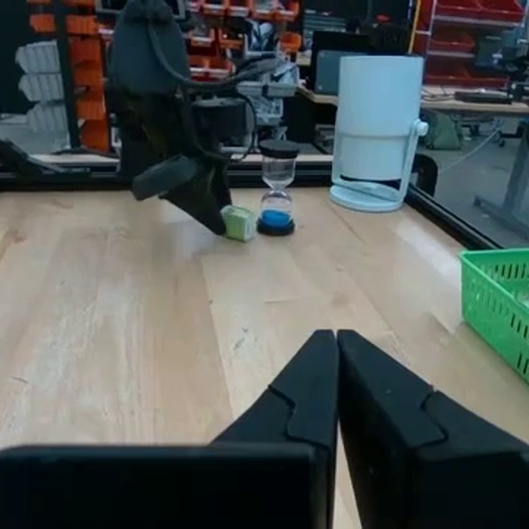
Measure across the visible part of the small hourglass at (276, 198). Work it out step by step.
Actual size ≈ 10.5 cm
Opposite edges: (276, 235), (278, 140)
Size in the image = √((278 - 276)² + (235 - 140)²) = 95 px
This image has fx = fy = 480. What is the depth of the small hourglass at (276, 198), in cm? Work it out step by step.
Distance = focal length × actual size / size in the image = 480 × 10.5 / 95 = 53.1 cm
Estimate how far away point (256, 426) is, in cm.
6.2
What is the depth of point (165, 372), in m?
0.33
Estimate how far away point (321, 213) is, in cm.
61.5
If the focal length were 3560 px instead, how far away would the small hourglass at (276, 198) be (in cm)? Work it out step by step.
Distance = focal length × actual size / size in the image = 3560 × 10.5 / 95 = 393.5 cm
